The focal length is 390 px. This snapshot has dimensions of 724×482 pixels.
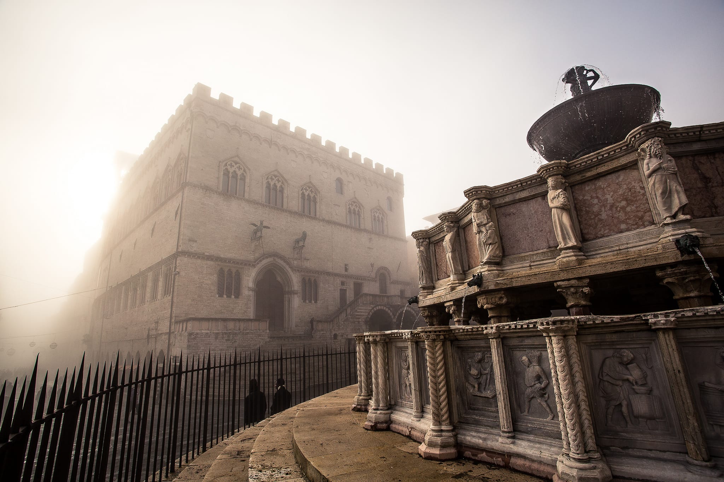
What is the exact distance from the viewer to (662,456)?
10.2 feet

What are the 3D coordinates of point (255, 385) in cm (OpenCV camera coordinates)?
(-264, 358, 958)

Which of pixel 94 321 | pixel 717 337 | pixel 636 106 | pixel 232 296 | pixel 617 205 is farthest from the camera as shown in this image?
pixel 94 321

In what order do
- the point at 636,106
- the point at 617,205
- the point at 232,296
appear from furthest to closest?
the point at 232,296, the point at 636,106, the point at 617,205

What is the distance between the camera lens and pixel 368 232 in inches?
1187

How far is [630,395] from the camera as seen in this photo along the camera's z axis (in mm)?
3307

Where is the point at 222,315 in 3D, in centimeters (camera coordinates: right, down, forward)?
(-731, 393, 2028)

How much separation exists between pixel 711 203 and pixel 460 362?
11.0 ft

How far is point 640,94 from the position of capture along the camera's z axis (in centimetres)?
630

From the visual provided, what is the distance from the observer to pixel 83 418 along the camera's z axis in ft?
12.2

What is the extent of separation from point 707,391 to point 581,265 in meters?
1.87

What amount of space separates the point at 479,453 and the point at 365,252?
2559cm

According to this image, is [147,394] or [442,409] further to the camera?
[147,394]

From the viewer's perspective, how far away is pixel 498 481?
3.30 meters

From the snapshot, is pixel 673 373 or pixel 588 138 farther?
pixel 588 138

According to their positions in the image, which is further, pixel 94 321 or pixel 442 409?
pixel 94 321

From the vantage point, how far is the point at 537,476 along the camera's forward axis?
11.1ft

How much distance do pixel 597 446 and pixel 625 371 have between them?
0.67 metres

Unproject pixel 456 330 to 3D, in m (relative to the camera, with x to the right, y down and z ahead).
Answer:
(1.03, 0.98, 4.22)

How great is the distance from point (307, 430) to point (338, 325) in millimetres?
17747

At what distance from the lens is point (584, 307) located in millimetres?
4695

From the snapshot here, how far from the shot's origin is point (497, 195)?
5707mm

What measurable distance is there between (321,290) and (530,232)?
67.8 ft
